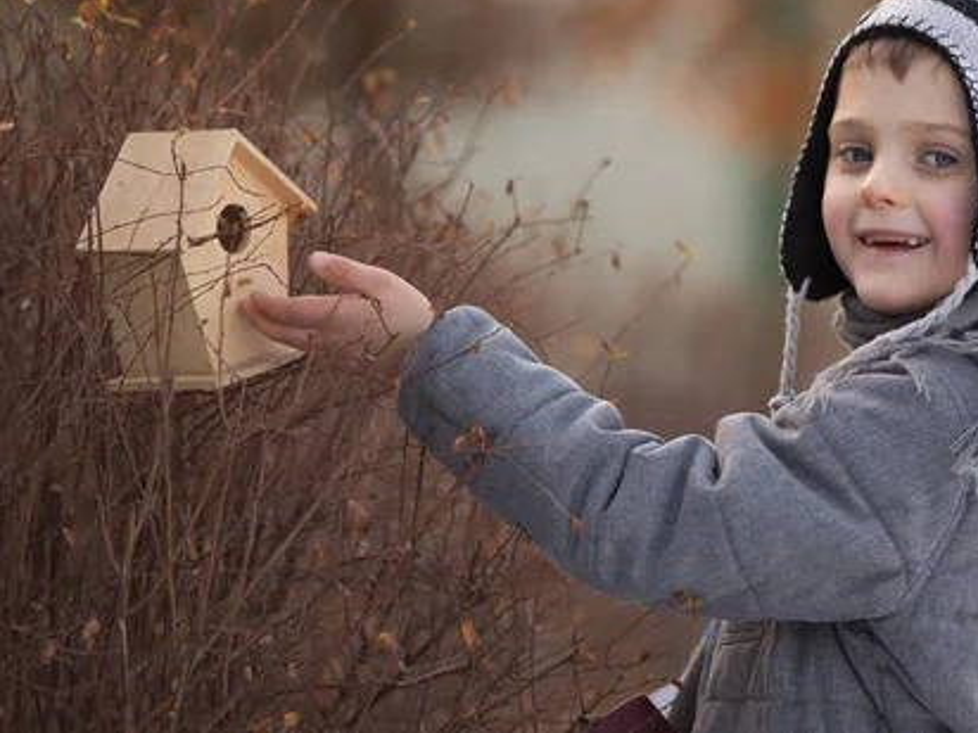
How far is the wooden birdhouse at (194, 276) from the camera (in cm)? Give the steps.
Endpoints: (196, 130), (196, 391)
True size ≈ 27.7 cm
Size in the image = 391 - 130 = 261 px
Focal length ≈ 4350 px
Distance = focal length · true size / size in the image = 4350 · 27.7 / 261 = 461.7 cm
